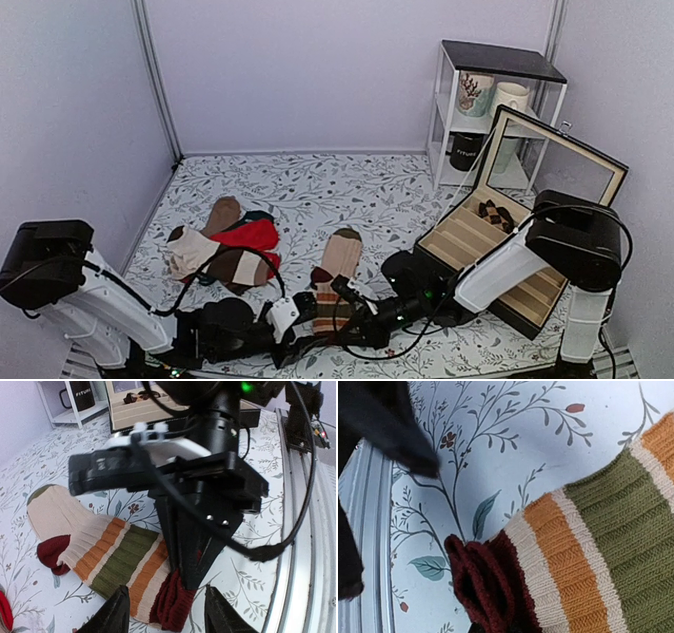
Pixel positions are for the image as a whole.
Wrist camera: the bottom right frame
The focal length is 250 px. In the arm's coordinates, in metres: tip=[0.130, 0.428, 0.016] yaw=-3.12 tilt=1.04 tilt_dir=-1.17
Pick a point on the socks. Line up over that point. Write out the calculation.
Socks: at (624, 542)
Going straight down, the gripper lands at: (508, 630)
Error right in the image ≈ 0.055 m
Error up in the image ≈ 0.027 m
Image right, in the arm's axes = (cos(yaw), sin(yaw)) = (cos(-3.12), sin(-3.12)) = (-1.000, -0.022)
Image up, in the arm's axes = (-sin(yaw), cos(yaw)) = (0.022, -1.000)
Move = error right × image right + error up × image up = 0.055 × (-1.000, -0.022) + 0.027 × (0.022, -1.000) = (-0.054, -0.028) m
Target = tip + move = (0.130, 0.428) + (-0.054, -0.028) = (0.076, 0.400) m
Distance to move = √((-0.054)² + (-0.028)²) = 0.061 m
Already lined up (within 0.02 m)? 0.061 ≥ 0.02, so no
